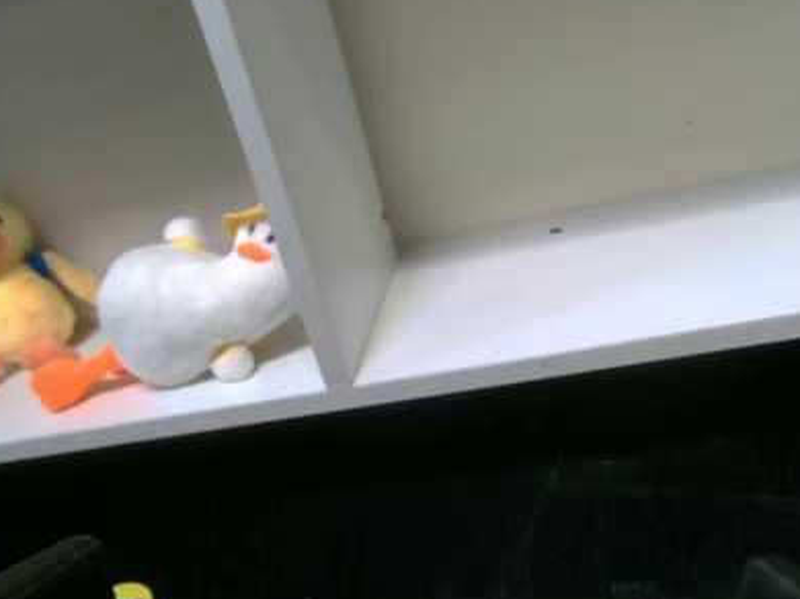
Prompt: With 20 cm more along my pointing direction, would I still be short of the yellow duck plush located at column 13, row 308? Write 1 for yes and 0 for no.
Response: 1

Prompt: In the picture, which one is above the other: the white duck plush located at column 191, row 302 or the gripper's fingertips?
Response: the white duck plush located at column 191, row 302

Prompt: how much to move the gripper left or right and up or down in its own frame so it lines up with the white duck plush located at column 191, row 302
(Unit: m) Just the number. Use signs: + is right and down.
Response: [-0.126, 0.067]

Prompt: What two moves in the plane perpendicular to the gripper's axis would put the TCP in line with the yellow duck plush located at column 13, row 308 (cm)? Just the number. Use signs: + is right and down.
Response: [-27.6, 10.8]

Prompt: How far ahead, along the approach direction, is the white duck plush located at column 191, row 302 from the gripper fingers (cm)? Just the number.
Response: 23.5

